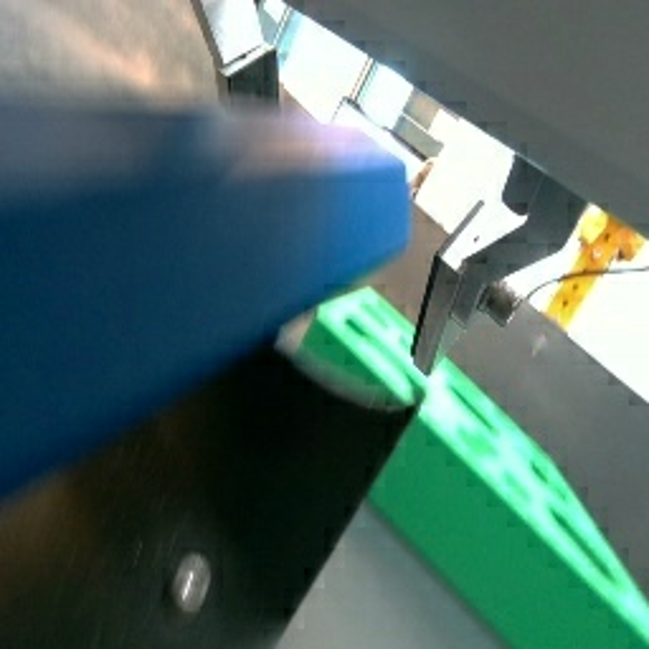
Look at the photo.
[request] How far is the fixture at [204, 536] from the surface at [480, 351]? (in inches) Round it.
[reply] Approximately 18 in.
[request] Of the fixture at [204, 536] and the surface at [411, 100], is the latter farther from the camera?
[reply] yes
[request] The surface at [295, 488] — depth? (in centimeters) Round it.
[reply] Looks like 12 cm.
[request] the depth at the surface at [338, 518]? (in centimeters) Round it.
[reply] About 12 cm.
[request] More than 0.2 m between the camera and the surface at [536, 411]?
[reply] yes
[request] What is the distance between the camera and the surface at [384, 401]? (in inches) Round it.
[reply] The camera is 4 in from the surface at [384, 401].
